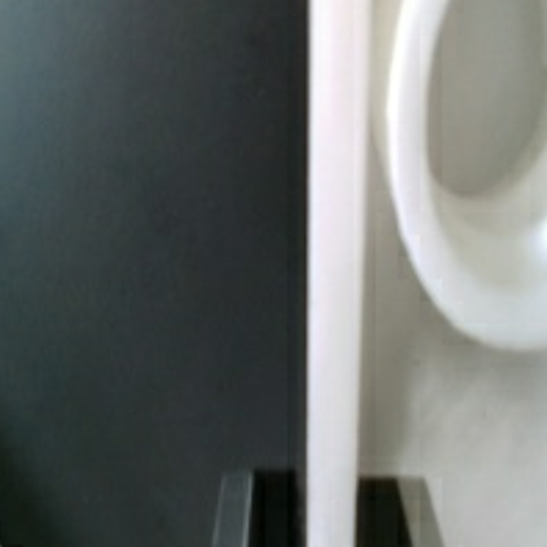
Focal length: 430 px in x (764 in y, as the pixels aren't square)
depth reading for the spot at (219,12) (cm) ... 9.5
distance from camera to the spot at (512,418) (cm) ... 7.8
the spot at (529,114) vs the spot at (189,244) nearer ... spot at (529,114)
depth reading for the spot at (95,266) (cm) ... 11.3
